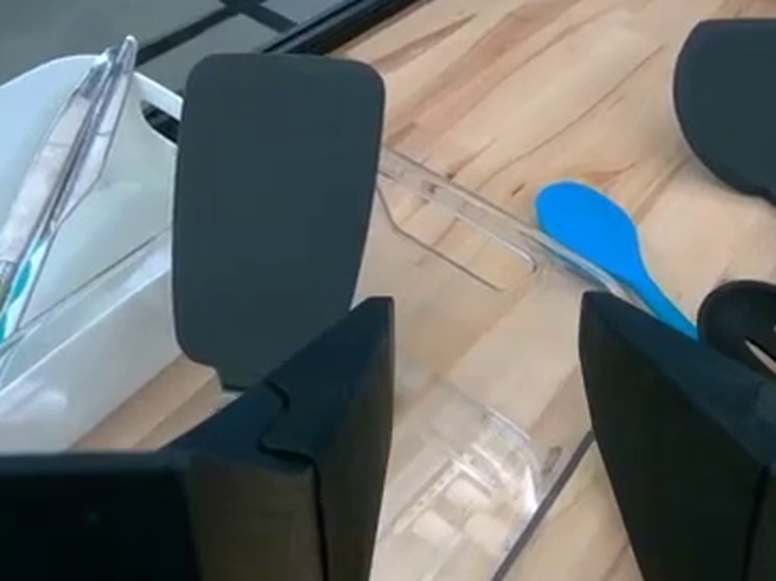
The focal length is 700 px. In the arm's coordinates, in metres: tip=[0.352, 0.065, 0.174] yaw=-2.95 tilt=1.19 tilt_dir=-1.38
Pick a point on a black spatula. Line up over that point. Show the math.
Black spatula: at (277, 200)
Where the gripper would land: below the picture
Offset right in the picture ≈ -0.066 m
Offset up in the picture ≈ 0.121 m
Picture right, in the arm's axes = (cos(yaw), sin(yaw)) = (cos(-2.95), sin(-2.95)) = (-0.982, -0.190)
Picture up, in the arm's axes = (-sin(yaw), cos(yaw)) = (0.190, -0.982)
Move = offset right · picture right + offset up · picture up = -0.066 · (-0.982, -0.190) + 0.121 · (0.190, -0.982) = (0.088, -0.106) m
New position = tip + move = (0.352, 0.065) + (0.088, -0.106) = (0.440, -0.041) m
Length of the move = √(0.088² + (-0.106)²) = 0.138 m
Already lined up (within 0.02 m)? 0.138 ≥ 0.02, so no
